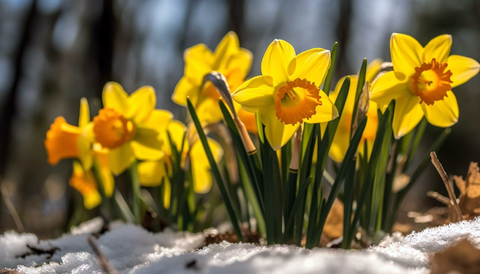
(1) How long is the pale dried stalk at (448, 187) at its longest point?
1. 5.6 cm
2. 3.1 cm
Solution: 1. 5.6 cm
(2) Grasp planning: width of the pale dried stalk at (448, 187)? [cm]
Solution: 0.5 cm
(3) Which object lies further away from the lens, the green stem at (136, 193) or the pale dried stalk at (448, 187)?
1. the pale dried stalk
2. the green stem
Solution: 2. the green stem
